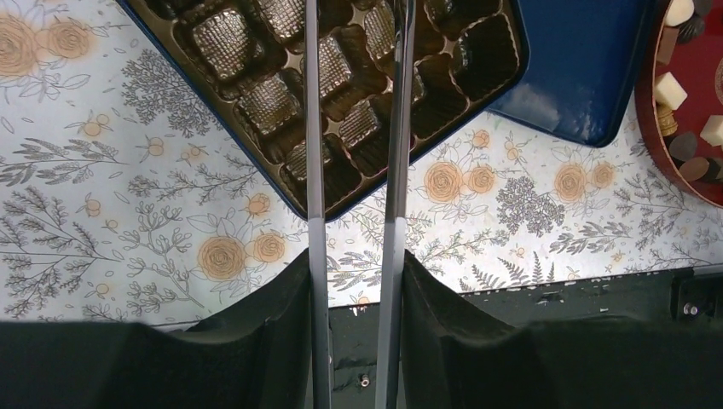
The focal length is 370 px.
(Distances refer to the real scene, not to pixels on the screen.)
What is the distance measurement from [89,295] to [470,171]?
35.3 centimetres

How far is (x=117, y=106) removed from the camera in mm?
287

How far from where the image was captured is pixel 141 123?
29.2 cm

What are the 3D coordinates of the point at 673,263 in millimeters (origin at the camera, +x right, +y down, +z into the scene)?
(371, 66, 433)

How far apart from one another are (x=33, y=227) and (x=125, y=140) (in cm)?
9.7

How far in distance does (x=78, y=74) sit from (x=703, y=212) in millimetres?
656

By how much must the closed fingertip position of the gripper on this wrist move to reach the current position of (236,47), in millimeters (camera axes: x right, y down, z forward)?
(-66, -106, 47)

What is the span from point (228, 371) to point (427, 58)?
21.9 cm

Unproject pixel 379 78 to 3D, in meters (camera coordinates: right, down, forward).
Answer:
(0.011, -0.085, 0.238)

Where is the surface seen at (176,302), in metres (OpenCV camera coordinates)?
(-0.161, 0.080, 0.314)

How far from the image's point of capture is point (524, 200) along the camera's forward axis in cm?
37.8

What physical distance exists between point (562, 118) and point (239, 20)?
1.070 ft

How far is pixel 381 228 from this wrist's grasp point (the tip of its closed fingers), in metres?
0.199

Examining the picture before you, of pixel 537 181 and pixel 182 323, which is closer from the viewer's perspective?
pixel 182 323

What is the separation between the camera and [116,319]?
305mm

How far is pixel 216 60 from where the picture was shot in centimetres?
19.1

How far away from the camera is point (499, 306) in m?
0.385

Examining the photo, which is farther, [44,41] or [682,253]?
[682,253]

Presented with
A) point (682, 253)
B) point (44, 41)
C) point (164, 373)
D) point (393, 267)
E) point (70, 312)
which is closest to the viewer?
point (164, 373)

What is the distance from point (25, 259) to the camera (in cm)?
28.5

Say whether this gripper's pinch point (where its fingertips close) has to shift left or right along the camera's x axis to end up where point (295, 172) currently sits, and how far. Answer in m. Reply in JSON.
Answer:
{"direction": "left", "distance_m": 0.039}

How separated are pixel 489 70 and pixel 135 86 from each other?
0.880 ft

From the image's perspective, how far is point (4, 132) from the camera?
27.3cm

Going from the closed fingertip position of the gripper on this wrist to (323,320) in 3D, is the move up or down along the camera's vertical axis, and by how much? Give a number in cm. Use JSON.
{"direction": "down", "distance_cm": 2.0}

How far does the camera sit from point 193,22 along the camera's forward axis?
177 mm

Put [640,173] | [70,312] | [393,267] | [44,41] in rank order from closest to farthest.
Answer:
1. [393,267]
2. [44,41]
3. [70,312]
4. [640,173]
